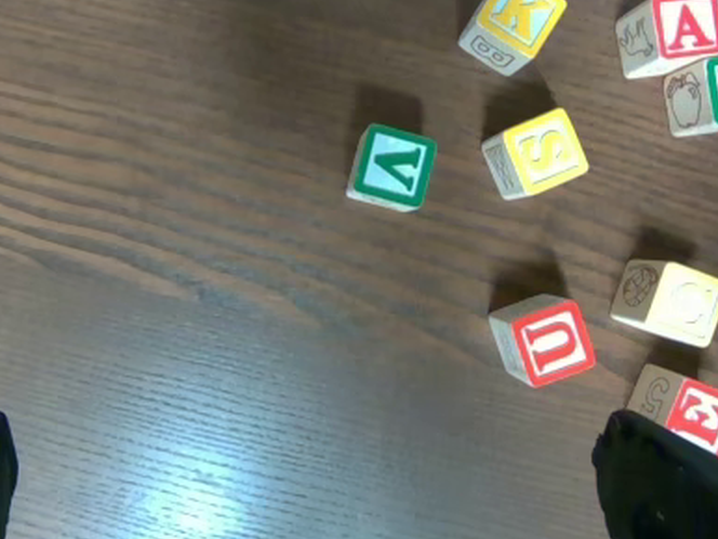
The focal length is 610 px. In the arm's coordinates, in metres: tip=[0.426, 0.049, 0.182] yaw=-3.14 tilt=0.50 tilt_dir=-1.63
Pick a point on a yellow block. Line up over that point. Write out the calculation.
Yellow block: pixel (525, 8)
Spot straight below the gripper: (283, 324)
Offset right in the picture: about 0.102 m
Offset up in the picture: about 0.141 m
Picture right, in the arm's axes = (cos(yaw), sin(yaw)) = (cos(-3.14), sin(-3.14)) = (-1.000, -0.002)
Picture up, in the arm's axes = (-sin(yaw), cos(yaw)) = (0.002, -1.000)
Move = offset right * picture right + offset up * picture up = 0.102 * (-1.000, -0.002) + 0.141 * (0.002, -1.000) = (-0.102, -0.141) m
Target = tip + move = (0.426, 0.049) + (-0.102, -0.141) = (0.324, -0.092) m
Distance to move = sqrt((-0.102)^2 + (-0.141)^2) = 0.174 m
Lined up before the move (within 0.02 m)? 0.174 >= 0.02, so no
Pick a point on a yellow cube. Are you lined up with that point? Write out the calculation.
Yellow cube: pixel (532, 151)
Spot straight below the gripper: (283, 324)
Offset right in the picture: about 0.106 m
Offset up in the picture: about 0.079 m
Picture right, in the arm's axes = (cos(yaw), sin(yaw)) = (cos(-3.14), sin(-3.14)) = (-1.000, -0.002)
Picture up, in the arm's axes = (-sin(yaw), cos(yaw)) = (0.002, -1.000)
Move = offset right * picture right + offset up * picture up = 0.106 * (-1.000, -0.002) + 0.079 * (0.002, -1.000) = (-0.106, -0.079) m
Target = tip + move = (0.426, 0.049) + (-0.106, -0.079) = (0.320, -0.030) m
Distance to move = sqrt((-0.106)^2 + (-0.079)^2) = 0.132 m
Lined up (within 0.02 m)? 0.132 >= 0.02, so no
